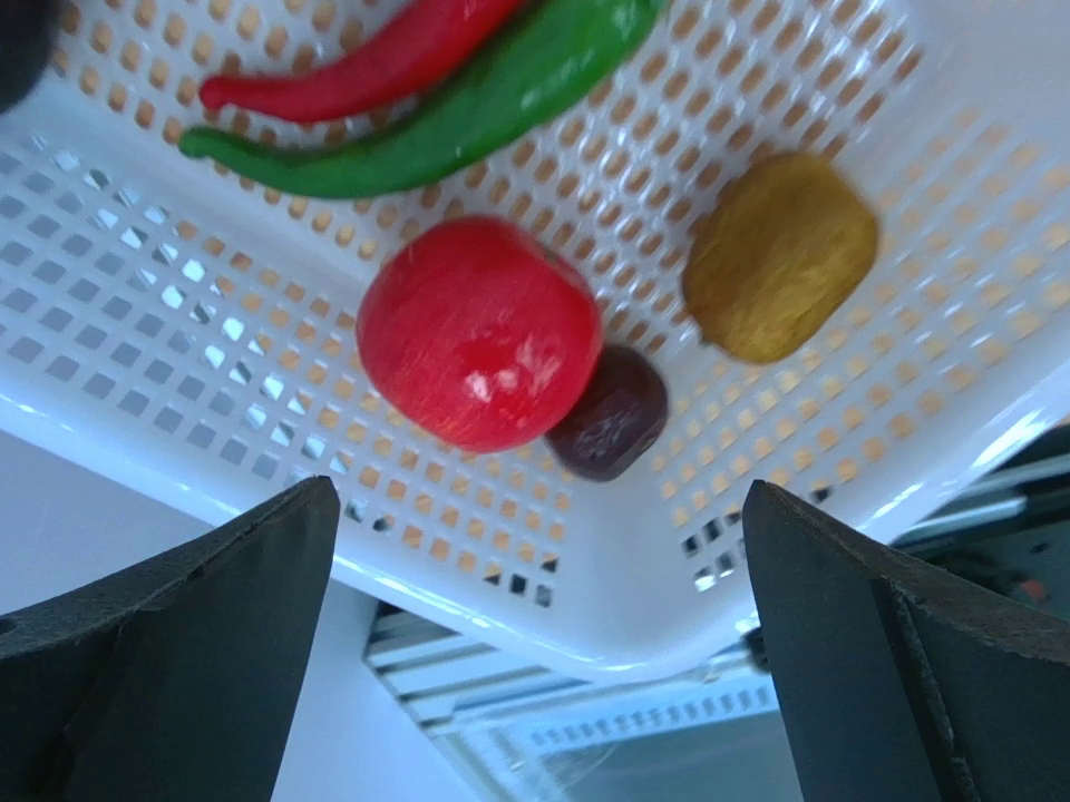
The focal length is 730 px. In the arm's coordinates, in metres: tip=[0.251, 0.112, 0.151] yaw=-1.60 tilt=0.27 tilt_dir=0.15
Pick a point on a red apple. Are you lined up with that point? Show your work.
Red apple: pixel (477, 333)
Spot straight below the gripper: (558, 309)
Error right in the image ≈ -0.023 m
Error up in the image ≈ -0.004 m
Image right, in the arm's axes = (cos(yaw), sin(yaw)) = (cos(-1.60), sin(-1.60)) = (-0.029, -1.000)
Image up, in the arm's axes = (-sin(yaw), cos(yaw)) = (1.000, -0.029)
Move = error right × image right + error up × image up = -0.023 × (-0.029, -1.000) + (-0.004) × (1.000, -0.029) = (-0.003, 0.023) m
Target = tip + move = (0.251, 0.112) + (-0.003, 0.023) = (0.248, 0.135) m
Length of the move = √((-0.003)² + 0.023²) = 0.023 m
Lined up (within 0.02 m)? 0.023 ≥ 0.02, so no
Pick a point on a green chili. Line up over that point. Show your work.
Green chili: pixel (490, 101)
Spot straight below the gripper: (558, 309)
Error right in the image ≈ -0.023 m
Error up in the image ≈ 0.052 m
Image right, in the arm's axes = (cos(yaw), sin(yaw)) = (cos(-1.60), sin(-1.60)) = (-0.029, -1.000)
Image up, in the arm's axes = (-sin(yaw), cos(yaw)) = (1.000, -0.029)
Move = error right × image right + error up × image up = -0.023 × (-0.029, -1.000) + 0.052 × (1.000, -0.029) = (0.053, 0.021) m
Target = tip + move = (0.251, 0.112) + (0.053, 0.021) = (0.304, 0.133) m
Length of the move = √(0.053² + 0.021²) = 0.057 m
Lined up before the move (within 0.02 m)? 0.057 ≥ 0.02, so no
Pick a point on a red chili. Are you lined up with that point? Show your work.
Red chili: pixel (373, 58)
Spot straight below the gripper: (558, 309)
Error right in the image ≈ -0.057 m
Error up in the image ≈ 0.063 m
Image right, in the arm's axes = (cos(yaw), sin(yaw)) = (cos(-1.60), sin(-1.60)) = (-0.029, -1.000)
Image up, in the arm's axes = (-sin(yaw), cos(yaw)) = (1.000, -0.029)
Move = error right × image right + error up × image up = -0.057 × (-0.029, -1.000) + 0.063 × (1.000, -0.029) = (0.065, 0.055) m
Target = tip + move = (0.251, 0.112) + (0.065, 0.055) = (0.316, 0.167) m
Length of the move = √(0.065² + 0.055²) = 0.085 m
Lined up (within 0.02 m)? 0.085 ≥ 0.02, so no
